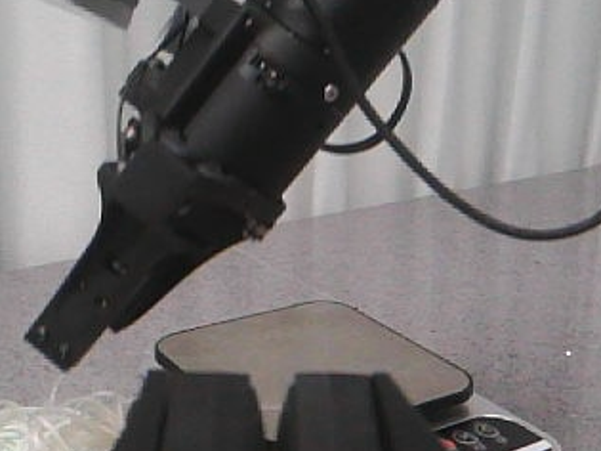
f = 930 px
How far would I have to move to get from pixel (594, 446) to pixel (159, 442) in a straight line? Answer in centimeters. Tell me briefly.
The segment joining pixel (594, 446) and pixel (159, 442) has a length of 45.7 centimeters.
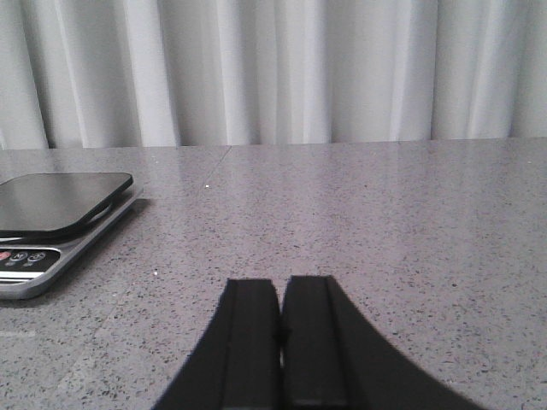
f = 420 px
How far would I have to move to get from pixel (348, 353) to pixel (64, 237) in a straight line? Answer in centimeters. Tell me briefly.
The segment joining pixel (348, 353) and pixel (64, 237) has a length of 33.2 centimeters.
